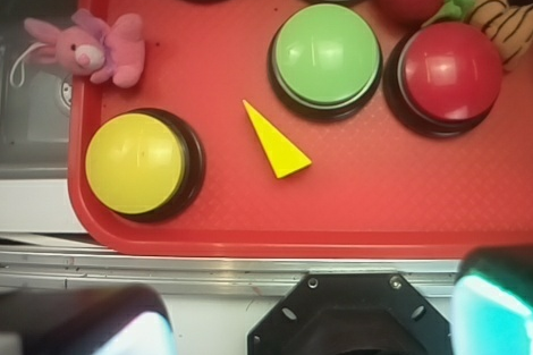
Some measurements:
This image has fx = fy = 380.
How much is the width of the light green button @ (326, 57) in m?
The light green button @ (326, 57): about 0.077 m.
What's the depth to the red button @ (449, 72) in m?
The camera is 0.256 m from the red button @ (449, 72).
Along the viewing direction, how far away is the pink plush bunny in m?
Estimated at 0.249 m.
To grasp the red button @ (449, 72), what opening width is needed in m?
The red button @ (449, 72): about 0.075 m.
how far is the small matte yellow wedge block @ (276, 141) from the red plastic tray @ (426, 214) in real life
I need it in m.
That's roughly 0.128 m.
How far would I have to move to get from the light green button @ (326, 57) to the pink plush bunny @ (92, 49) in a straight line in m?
Roughly 0.161 m.
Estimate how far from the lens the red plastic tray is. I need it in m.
It's 0.286 m away.
